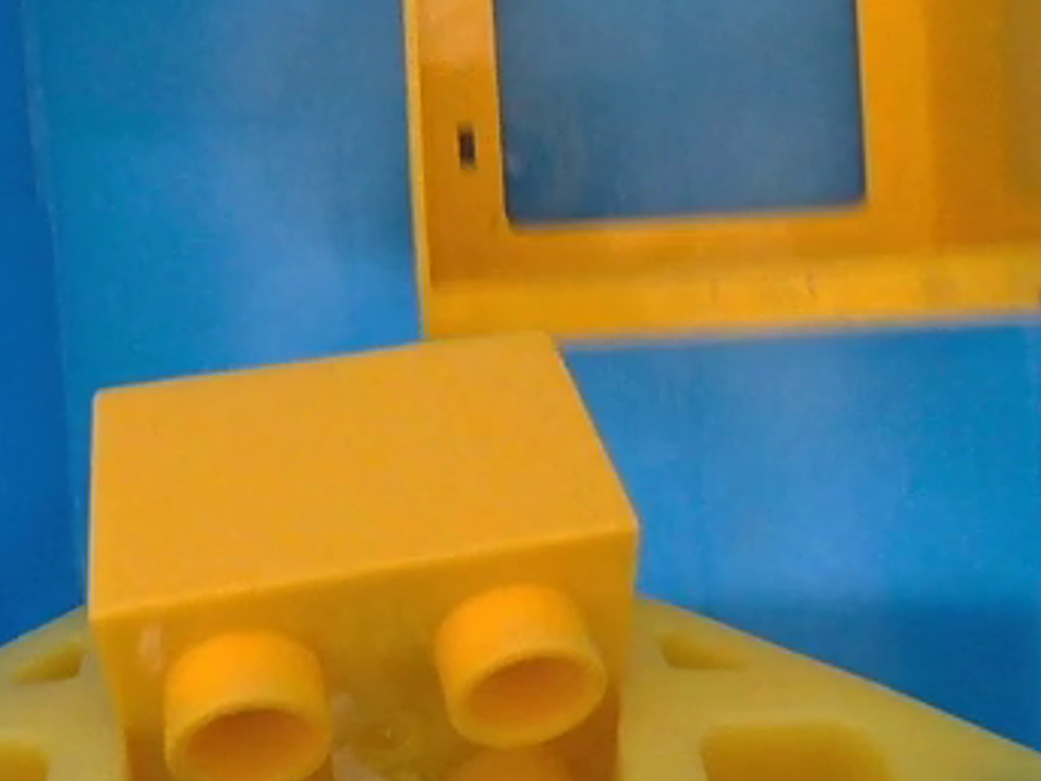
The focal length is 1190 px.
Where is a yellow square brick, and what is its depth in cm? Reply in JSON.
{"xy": [361, 564], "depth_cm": 5.9}
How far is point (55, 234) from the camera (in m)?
0.161
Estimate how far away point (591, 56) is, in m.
0.151
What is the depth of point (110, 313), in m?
0.160
